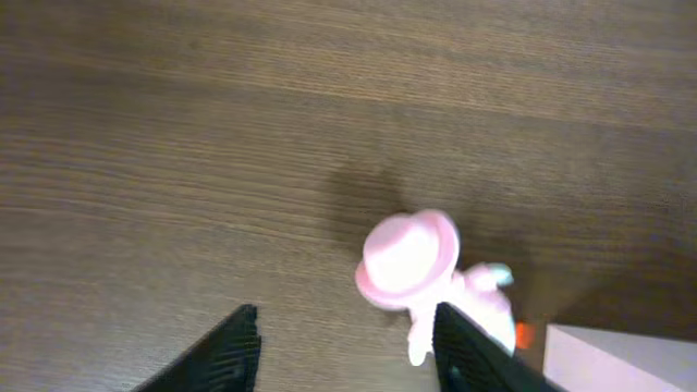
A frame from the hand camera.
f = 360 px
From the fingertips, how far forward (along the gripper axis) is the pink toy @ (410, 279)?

6.5 centimetres more.

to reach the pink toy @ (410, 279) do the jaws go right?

yep

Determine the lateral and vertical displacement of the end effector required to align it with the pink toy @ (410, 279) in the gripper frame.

Shift 3.0 centimetres right and 3.9 centimetres down.

